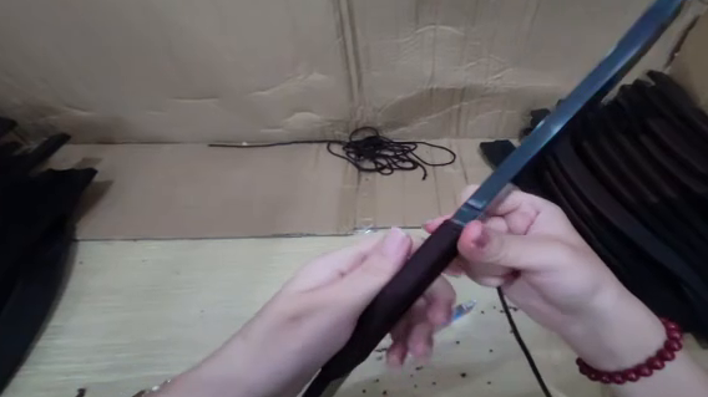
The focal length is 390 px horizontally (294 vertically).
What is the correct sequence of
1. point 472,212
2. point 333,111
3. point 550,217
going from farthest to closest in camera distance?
point 333,111
point 550,217
point 472,212

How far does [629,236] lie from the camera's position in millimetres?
336

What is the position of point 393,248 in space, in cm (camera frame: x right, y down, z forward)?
(1.8, 2.9, 17.1)

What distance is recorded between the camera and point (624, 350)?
176 millimetres

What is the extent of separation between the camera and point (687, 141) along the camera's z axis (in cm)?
35.6

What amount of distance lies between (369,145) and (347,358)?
1.492ft

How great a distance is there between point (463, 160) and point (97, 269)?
460 millimetres

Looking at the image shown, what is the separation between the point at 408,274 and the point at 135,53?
0.539m

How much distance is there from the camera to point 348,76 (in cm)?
52.2

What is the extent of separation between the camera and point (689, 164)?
0.337 meters

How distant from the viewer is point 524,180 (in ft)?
1.549

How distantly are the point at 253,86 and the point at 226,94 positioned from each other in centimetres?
4.2

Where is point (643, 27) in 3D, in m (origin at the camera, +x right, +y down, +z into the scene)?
(0.111, -0.089, 0.134)

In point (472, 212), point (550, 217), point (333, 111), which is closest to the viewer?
point (472, 212)

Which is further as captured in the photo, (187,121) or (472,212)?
(187,121)

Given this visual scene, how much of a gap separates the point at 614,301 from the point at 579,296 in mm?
22

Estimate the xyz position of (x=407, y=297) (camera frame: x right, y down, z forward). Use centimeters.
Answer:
(2.4, 5.7, 16.7)

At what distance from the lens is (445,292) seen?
18.4 centimetres

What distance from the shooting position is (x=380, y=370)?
0.331 metres

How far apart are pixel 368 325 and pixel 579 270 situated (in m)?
0.101

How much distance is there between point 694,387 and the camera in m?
0.167

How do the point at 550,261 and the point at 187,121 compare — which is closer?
the point at 550,261
